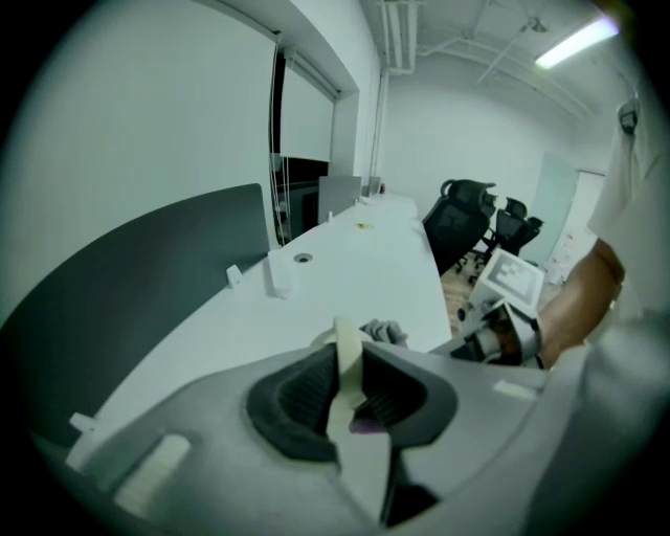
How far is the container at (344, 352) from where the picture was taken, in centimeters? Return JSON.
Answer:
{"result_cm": 9.6}
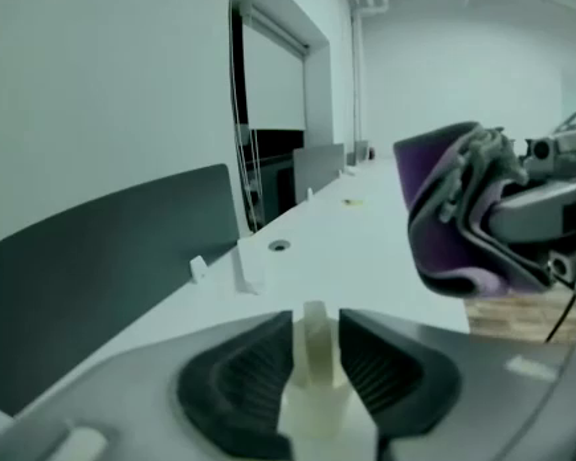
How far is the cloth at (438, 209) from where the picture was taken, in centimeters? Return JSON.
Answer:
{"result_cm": 8.8}
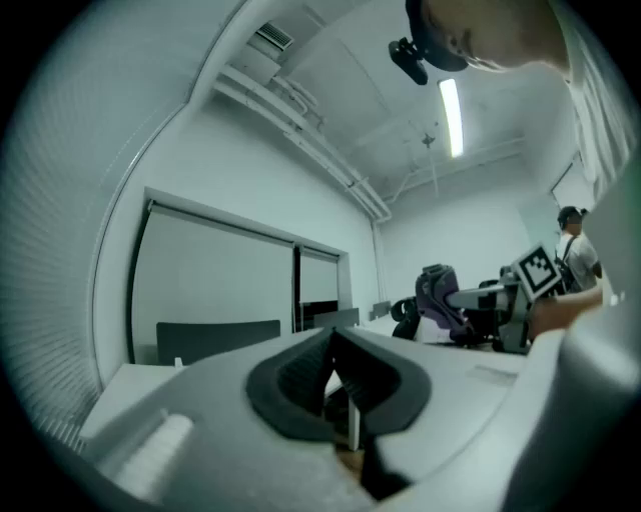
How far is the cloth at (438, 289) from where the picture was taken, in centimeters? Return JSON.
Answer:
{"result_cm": 22.5}
